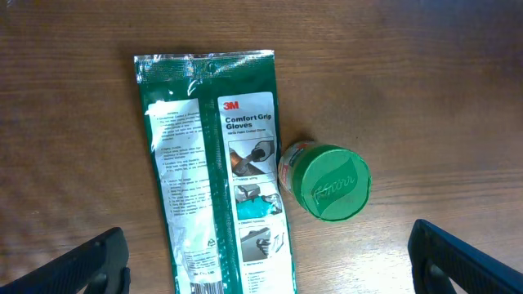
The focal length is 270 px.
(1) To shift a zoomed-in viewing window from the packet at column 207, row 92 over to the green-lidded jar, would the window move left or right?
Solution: right
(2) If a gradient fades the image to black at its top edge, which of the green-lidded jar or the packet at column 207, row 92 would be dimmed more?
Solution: the packet
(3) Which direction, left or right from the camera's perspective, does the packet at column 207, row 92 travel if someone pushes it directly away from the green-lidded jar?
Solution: left
